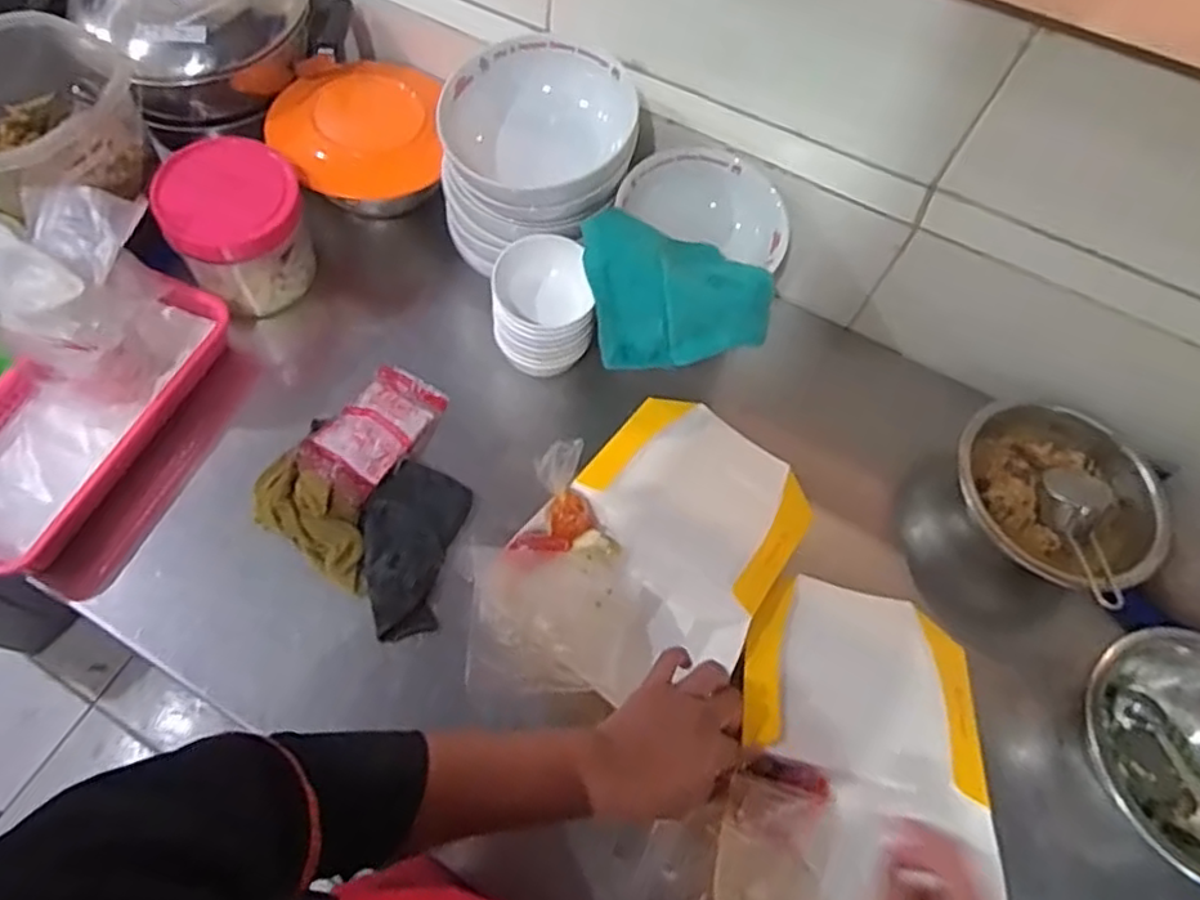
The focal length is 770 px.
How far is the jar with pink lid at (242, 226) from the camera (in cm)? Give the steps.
Endpoints: (241, 136), (242, 316)
Physical size ≈ 17.0 cm
Size in pixels = √((242 - 241)² + (316 - 136)²) = 180 px
Distance = focal length · physical size / size in pixels = 770 · 17.0 / 180 = 72.7 cm
